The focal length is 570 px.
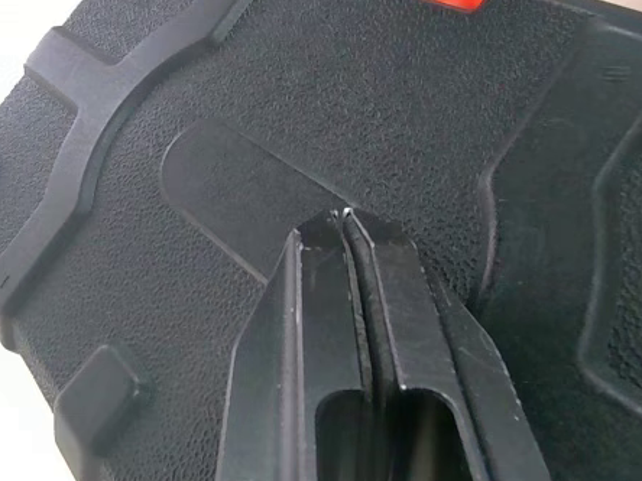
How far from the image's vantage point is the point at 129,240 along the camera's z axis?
127 millimetres

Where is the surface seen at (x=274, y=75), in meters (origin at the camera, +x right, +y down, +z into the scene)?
(-0.011, -0.037, 0.126)

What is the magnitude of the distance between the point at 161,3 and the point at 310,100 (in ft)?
0.216

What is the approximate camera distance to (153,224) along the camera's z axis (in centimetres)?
12.5

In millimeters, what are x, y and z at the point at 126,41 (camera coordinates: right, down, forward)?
(-55, -56, 154)

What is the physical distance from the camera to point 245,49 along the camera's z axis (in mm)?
132

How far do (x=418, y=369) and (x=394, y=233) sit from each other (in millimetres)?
29

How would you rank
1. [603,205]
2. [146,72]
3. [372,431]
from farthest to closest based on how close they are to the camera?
[146,72]
[603,205]
[372,431]

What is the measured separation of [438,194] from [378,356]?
4.4cm

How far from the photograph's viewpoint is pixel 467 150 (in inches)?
4.00

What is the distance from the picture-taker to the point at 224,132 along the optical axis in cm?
12.5

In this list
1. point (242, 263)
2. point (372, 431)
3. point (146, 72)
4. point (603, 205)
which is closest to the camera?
point (372, 431)

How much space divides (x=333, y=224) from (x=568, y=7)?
61 mm

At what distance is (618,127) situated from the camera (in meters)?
0.093

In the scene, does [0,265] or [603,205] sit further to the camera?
[0,265]

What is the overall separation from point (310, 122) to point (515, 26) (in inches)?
1.70

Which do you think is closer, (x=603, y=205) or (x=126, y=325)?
(x=603, y=205)

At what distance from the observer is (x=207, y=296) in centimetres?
11.3

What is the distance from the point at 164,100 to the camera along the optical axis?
5.42 inches

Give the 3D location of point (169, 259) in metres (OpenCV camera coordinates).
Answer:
(-0.032, 0.004, 0.120)

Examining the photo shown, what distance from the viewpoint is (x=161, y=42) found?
0.472 feet

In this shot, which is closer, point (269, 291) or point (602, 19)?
point (269, 291)

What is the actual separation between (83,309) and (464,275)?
8.4 centimetres
